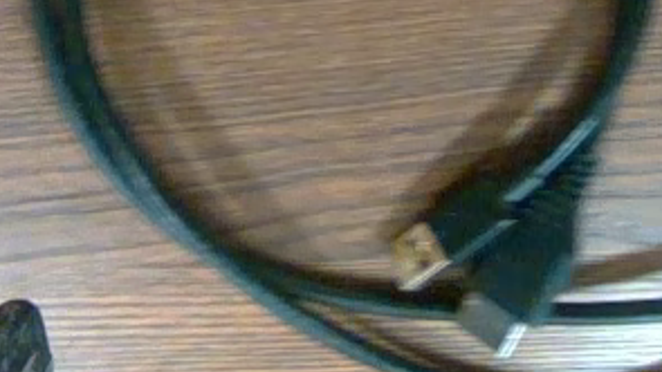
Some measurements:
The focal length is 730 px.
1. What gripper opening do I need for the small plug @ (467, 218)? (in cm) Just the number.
1.4
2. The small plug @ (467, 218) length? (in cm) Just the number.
3.4
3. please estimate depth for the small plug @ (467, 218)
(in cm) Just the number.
17.1
